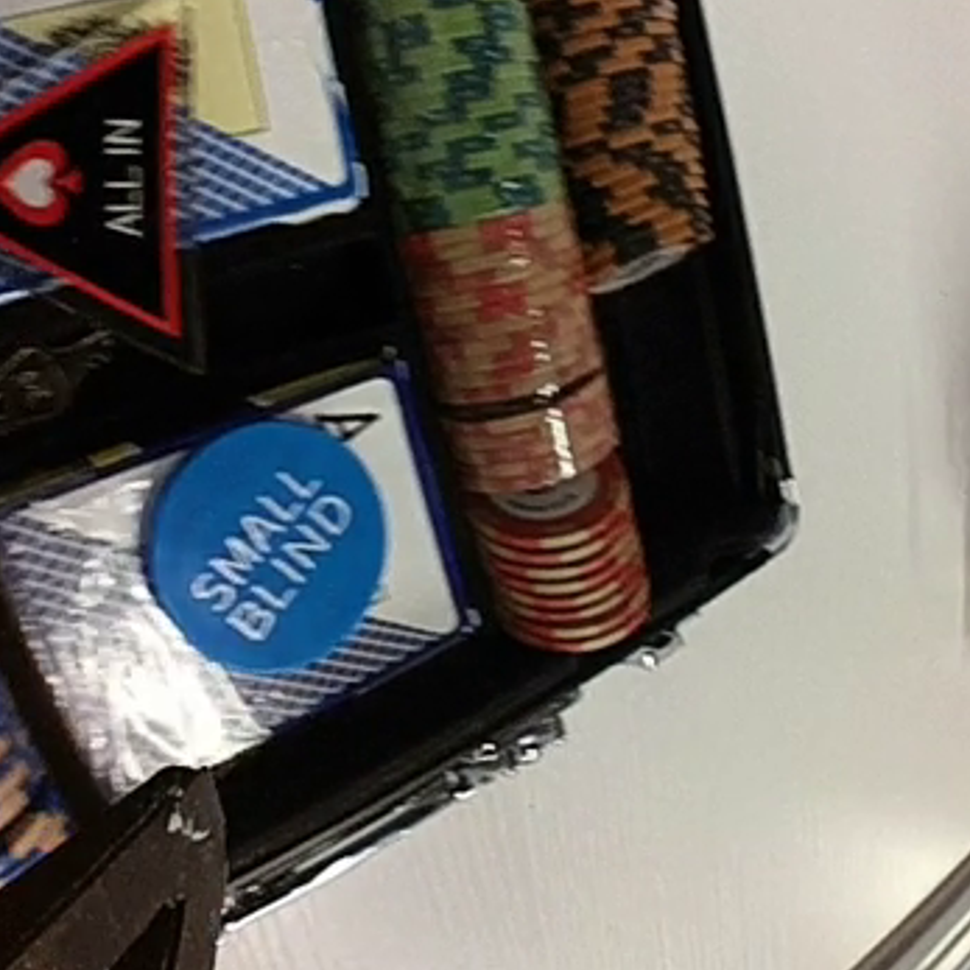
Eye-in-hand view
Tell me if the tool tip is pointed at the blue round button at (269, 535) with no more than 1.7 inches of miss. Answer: No.
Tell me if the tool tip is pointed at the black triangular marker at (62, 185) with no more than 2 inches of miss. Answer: No.
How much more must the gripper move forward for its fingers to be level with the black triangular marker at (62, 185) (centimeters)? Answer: 7.5
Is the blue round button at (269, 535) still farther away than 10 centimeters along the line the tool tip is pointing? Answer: No.
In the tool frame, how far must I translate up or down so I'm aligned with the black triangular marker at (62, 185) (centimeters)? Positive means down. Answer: -5.2
